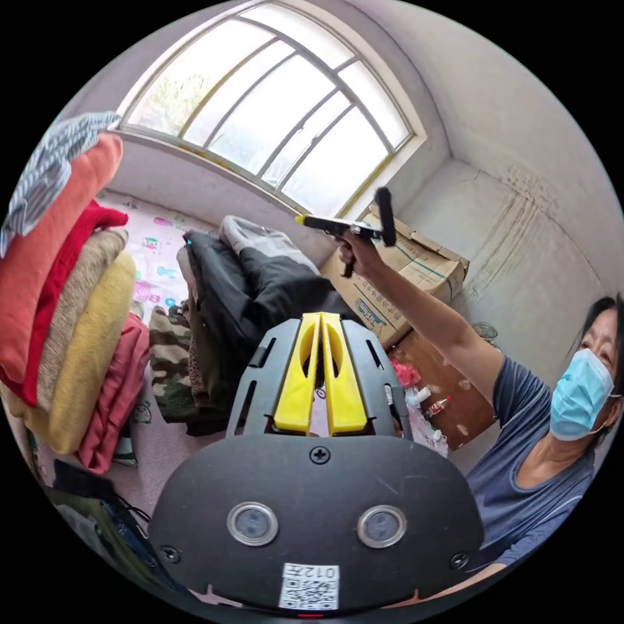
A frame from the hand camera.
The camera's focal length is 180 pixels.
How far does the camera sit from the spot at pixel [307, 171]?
1472mm
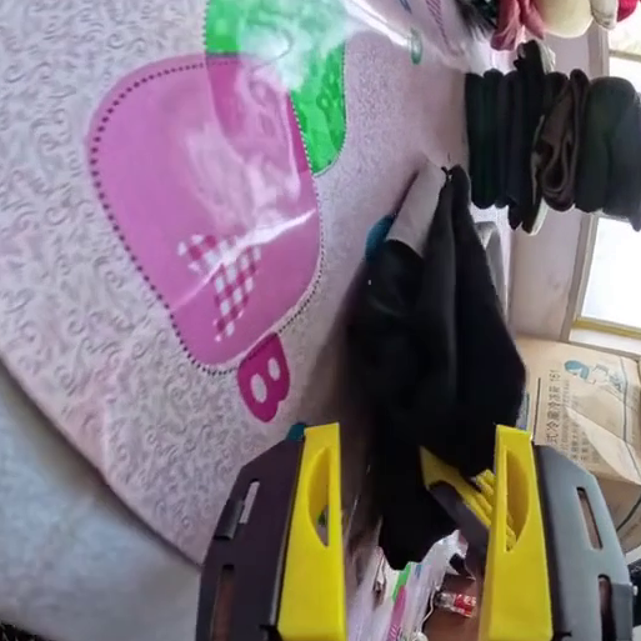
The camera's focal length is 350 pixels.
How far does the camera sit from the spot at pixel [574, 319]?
1884mm
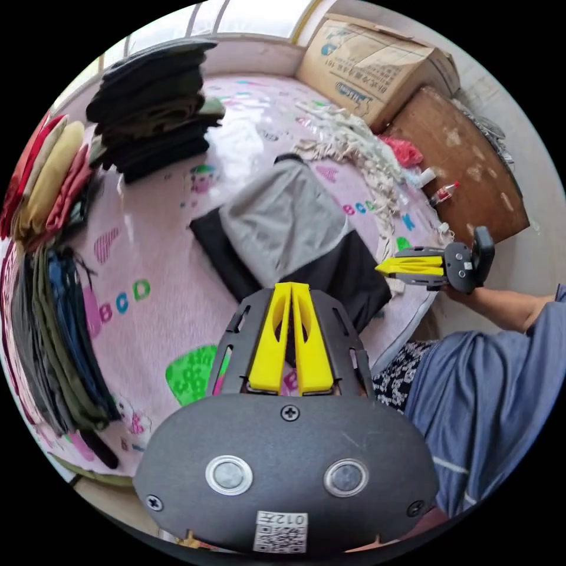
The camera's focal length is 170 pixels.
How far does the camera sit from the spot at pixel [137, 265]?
255mm
